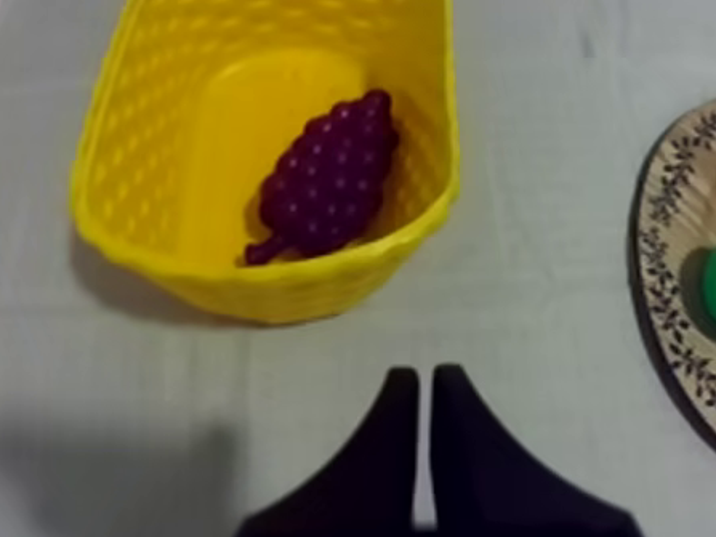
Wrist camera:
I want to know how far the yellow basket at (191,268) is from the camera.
about 264 mm

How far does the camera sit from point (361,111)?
about 376 mm

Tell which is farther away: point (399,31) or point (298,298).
point (399,31)

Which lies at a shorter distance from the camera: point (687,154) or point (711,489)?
point (711,489)

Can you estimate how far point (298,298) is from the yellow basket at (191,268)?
about 60 mm

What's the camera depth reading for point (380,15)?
about 395 mm

